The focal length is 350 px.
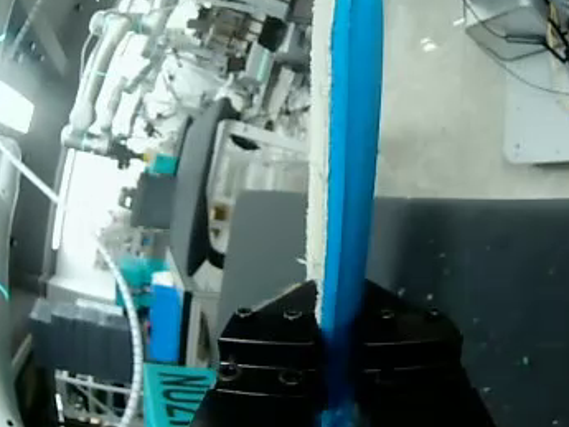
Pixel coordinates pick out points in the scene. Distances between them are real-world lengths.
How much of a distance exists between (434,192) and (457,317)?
105.9 centimetres

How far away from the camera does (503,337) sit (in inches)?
6.74

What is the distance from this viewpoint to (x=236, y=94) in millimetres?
3196

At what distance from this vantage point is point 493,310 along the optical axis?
18.2 cm

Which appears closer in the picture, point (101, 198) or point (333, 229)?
point (333, 229)

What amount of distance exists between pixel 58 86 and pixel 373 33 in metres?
5.30

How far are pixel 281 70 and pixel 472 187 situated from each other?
2.29 metres

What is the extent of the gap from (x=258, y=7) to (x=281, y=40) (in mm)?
364

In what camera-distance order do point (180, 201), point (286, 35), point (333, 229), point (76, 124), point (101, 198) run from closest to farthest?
point (333, 229) → point (76, 124) → point (180, 201) → point (286, 35) → point (101, 198)

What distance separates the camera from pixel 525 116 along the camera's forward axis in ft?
2.51

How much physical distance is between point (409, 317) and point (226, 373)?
48mm

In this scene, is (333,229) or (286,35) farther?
(286,35)

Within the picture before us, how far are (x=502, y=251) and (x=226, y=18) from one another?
3.94 metres

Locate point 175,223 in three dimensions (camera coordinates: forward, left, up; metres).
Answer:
(1.817, 0.585, -0.066)

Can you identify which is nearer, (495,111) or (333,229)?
(333,229)

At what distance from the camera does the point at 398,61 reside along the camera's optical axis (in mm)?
1476

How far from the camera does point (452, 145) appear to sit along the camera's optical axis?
1107 mm

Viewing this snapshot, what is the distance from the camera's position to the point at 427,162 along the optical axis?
1.22 metres

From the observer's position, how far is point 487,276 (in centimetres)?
19.2

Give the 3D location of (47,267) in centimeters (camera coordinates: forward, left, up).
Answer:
(427.0, 354.0, -95.4)

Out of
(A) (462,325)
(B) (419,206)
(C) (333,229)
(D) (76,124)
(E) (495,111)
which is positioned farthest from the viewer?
(D) (76,124)

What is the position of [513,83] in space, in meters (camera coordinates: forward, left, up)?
(0.799, -0.661, 0.361)

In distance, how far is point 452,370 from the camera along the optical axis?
70 millimetres
